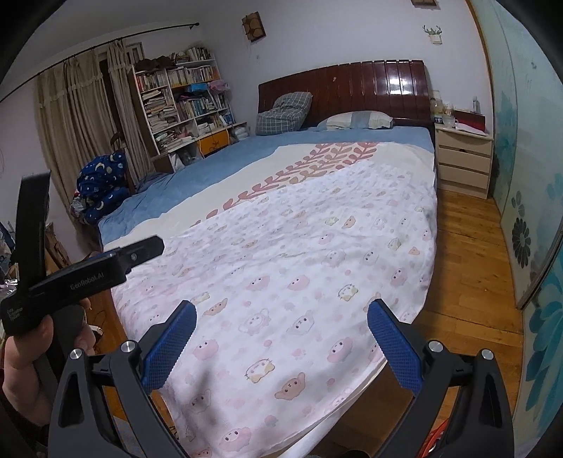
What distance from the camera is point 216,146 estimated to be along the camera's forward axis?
2.194 meters

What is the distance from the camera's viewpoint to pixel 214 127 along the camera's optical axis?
7.744ft

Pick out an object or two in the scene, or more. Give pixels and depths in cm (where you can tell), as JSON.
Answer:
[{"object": "wooden floor", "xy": [468, 254], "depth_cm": 81.3}, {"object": "drawer cabinet", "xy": [463, 159]}, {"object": "crowded bookshelf", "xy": [179, 102], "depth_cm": 190.8}]

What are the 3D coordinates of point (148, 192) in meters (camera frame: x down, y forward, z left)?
(-0.329, 1.230, 0.902)

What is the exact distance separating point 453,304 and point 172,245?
1025 millimetres

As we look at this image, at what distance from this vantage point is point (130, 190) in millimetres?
1575

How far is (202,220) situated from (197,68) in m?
2.633

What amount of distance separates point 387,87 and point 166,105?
86.51 inches

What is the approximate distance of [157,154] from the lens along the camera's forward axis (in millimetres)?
1907

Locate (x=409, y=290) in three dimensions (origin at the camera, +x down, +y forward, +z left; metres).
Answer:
(0.071, 0.268, -0.183)

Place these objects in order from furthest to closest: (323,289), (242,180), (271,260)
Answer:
(242,180) > (271,260) > (323,289)

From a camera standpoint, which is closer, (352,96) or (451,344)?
(451,344)

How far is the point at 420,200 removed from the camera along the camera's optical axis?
1.442 feet

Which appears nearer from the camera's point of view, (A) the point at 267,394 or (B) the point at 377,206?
(A) the point at 267,394

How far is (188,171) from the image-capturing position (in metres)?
1.436

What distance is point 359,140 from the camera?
105.0 centimetres

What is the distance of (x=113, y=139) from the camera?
154.5cm

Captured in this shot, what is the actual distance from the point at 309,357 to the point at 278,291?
0.325ft
